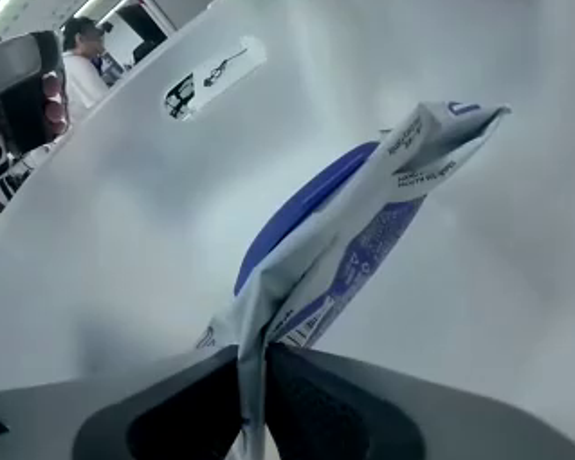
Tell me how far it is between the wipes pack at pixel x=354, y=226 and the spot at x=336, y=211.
approx. 1.0 cm
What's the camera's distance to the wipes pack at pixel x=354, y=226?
approx. 10.4 cm
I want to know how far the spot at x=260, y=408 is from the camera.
approx. 10.1 cm
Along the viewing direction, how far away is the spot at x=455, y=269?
approx. 21.3 cm
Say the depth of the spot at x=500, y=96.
approx. 14.4 cm
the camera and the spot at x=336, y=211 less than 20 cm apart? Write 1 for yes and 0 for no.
1
